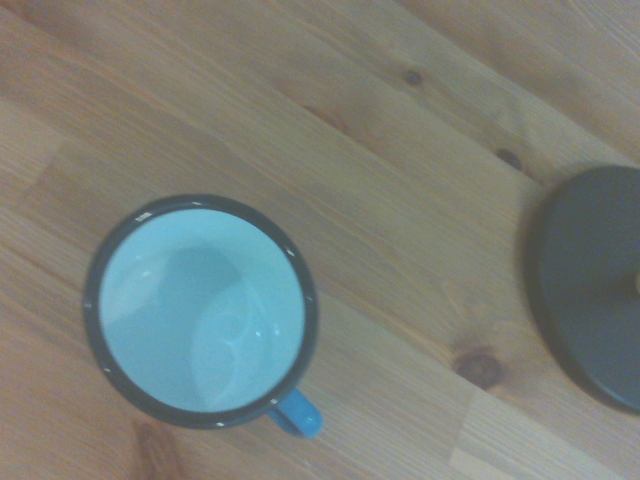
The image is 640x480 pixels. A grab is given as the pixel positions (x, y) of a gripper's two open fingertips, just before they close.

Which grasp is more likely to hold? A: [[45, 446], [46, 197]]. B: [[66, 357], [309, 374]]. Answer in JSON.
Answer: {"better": "B", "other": "slips"}

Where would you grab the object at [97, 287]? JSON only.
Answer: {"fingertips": [[244, 201], [248, 432]]}

